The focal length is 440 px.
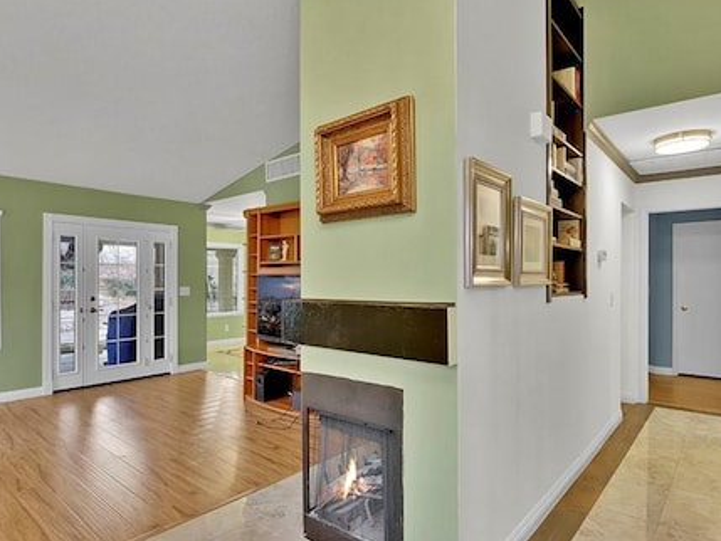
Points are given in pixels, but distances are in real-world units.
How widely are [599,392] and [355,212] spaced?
104 inches

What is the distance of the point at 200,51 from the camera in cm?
352

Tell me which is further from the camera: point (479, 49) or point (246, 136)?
point (246, 136)

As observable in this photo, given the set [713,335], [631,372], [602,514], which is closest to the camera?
[602,514]

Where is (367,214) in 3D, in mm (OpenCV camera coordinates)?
(20, -235, 1898)

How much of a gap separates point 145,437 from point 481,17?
3.66 meters

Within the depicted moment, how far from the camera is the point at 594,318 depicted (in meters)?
3.37

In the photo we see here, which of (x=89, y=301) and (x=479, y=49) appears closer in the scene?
(x=479, y=49)

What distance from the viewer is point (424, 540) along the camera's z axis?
5.67 feet

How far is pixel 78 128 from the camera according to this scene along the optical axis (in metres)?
4.10

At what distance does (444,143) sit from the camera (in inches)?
66.6

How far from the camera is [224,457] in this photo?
10.2ft

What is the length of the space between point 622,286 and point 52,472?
5112 mm

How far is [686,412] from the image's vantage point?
4.47m

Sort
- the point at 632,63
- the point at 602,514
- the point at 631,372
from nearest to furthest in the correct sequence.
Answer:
the point at 602,514 < the point at 632,63 < the point at 631,372

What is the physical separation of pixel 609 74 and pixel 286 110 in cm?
283

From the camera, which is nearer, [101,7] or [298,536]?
[298,536]

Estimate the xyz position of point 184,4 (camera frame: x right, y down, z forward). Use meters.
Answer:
(-1.23, -1.83, 3.03)

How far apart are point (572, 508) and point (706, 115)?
2834 millimetres

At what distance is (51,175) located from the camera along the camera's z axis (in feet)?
15.5

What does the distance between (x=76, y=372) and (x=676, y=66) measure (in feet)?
20.7

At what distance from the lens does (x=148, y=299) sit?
5.71m

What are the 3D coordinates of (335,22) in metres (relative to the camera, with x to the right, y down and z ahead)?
(-0.13, -1.15, 2.10)
